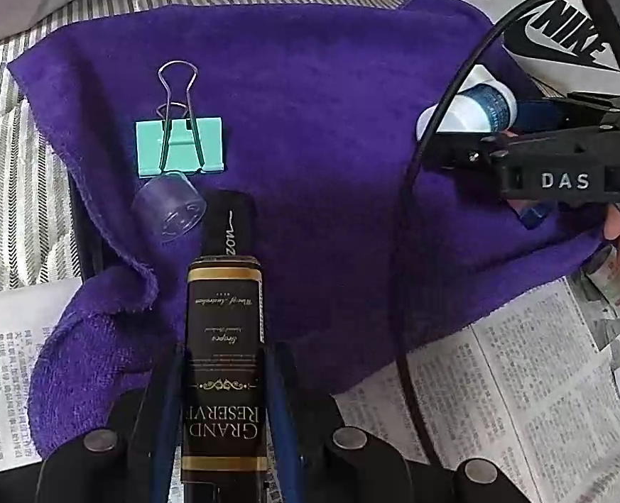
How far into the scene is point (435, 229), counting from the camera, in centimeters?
23.0 centimeters
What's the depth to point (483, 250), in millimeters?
234 millimeters
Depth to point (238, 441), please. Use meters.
0.107 meters
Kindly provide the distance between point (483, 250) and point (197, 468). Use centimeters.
19.1 centimeters
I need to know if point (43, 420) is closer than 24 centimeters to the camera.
yes
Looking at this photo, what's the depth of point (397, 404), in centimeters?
18.2 centimeters
